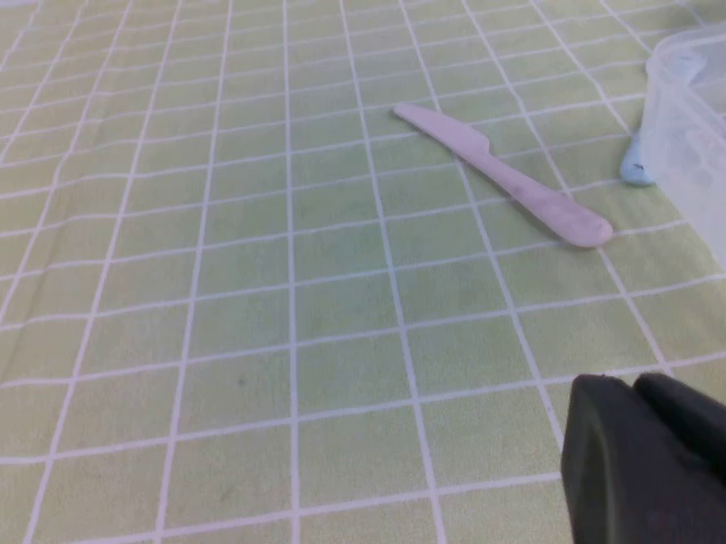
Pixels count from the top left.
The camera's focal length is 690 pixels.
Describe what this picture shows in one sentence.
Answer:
A pink toy-like knife lies on a green cloth with pale lines, with a whitish container and part of a blue object at the right and a dark gripper at the lower right.
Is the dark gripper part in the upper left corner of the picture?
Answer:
No, the dark gripper part is in the lower right corner.
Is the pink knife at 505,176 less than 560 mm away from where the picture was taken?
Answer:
yes
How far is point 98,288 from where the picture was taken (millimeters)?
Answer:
370 mm
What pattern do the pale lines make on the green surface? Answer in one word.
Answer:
Grid
